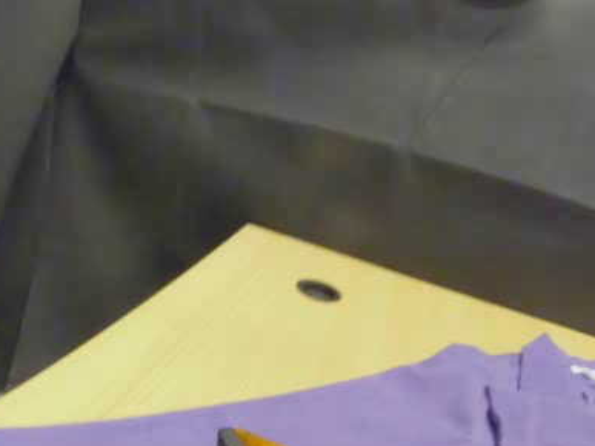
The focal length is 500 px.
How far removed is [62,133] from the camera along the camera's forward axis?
0.90 m

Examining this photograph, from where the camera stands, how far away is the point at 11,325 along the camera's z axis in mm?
932

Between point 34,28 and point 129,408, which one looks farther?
point 34,28

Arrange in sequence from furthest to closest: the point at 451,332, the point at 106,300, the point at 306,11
the point at 106,300
the point at 306,11
the point at 451,332

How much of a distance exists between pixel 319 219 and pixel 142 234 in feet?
1.16

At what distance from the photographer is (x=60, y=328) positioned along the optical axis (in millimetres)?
1034

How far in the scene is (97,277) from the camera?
967 mm

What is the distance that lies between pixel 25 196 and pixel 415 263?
2.457ft

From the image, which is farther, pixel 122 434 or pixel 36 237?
pixel 36 237

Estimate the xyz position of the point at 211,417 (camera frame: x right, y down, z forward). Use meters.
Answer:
(-0.052, 0.159, 0.327)

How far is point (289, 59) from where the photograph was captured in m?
0.76

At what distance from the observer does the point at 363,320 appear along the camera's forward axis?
1.893ft

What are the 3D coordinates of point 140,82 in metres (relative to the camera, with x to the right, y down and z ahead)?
(-0.275, -0.298, 0.840)

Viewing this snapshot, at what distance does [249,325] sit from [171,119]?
1.666 ft

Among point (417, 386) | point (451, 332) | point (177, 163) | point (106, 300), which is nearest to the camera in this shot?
point (417, 386)

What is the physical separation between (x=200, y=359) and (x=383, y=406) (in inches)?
6.59

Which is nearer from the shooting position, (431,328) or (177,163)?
(431,328)

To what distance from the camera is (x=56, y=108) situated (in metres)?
0.89

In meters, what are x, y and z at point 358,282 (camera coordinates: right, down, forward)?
(0.091, 0.093, 0.698)

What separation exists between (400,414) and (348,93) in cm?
54.0

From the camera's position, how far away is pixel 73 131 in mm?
897

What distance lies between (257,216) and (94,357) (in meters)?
0.50

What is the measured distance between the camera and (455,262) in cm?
74.9
